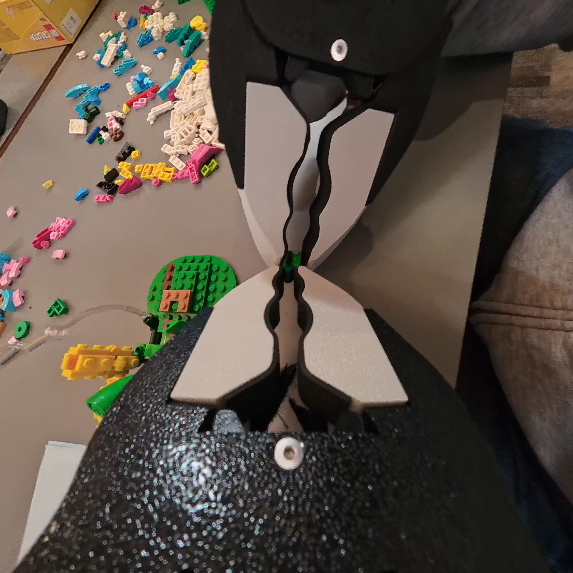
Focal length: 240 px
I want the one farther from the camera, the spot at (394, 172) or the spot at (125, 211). spot at (125, 211)
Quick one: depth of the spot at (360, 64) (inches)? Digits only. 3.6
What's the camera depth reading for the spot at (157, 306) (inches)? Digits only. 7.5
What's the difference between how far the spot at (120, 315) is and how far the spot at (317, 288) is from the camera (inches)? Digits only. 3.9
